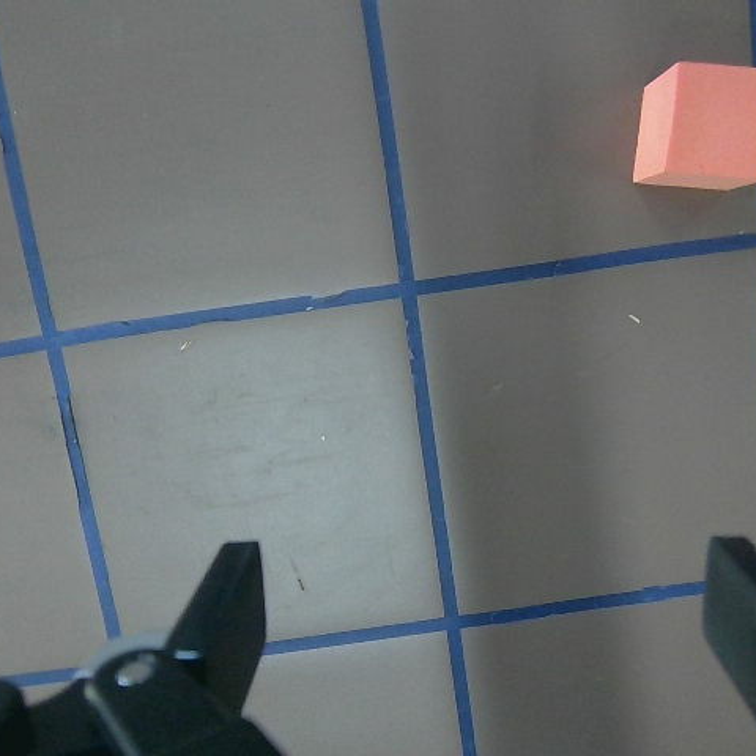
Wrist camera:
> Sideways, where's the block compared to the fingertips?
Measured sideways from the fingers, the position of the block is 14.0cm to the right.
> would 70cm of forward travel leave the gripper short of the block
nope
